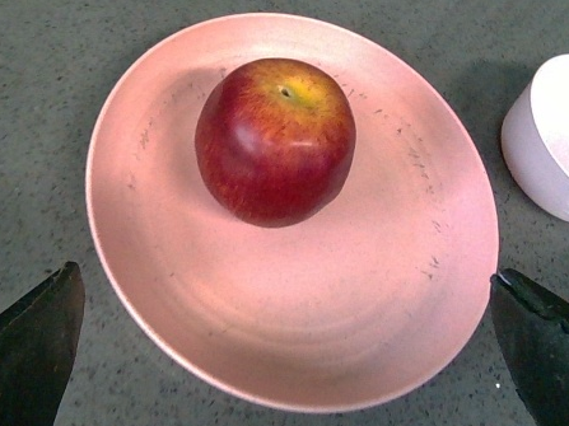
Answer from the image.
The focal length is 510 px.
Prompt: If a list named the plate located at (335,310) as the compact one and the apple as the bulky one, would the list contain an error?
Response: yes

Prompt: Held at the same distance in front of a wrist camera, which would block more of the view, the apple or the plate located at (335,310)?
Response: the plate

